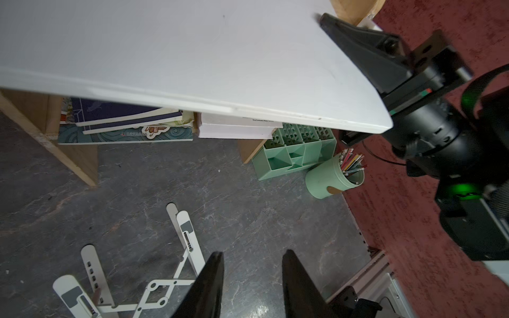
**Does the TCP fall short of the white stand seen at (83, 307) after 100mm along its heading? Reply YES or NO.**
NO

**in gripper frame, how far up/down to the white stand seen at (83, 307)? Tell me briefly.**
The gripper should go 216mm down.

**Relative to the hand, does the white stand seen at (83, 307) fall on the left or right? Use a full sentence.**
With respect to the fingers, the white stand seen at (83, 307) is located on the left.

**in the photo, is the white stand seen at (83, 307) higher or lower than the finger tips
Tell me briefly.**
In the photo, the white stand seen at (83, 307) appears lower than the finger tips.

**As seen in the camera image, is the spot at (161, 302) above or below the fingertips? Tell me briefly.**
The spot at (161, 302) appears below the fingertips in the camera image.

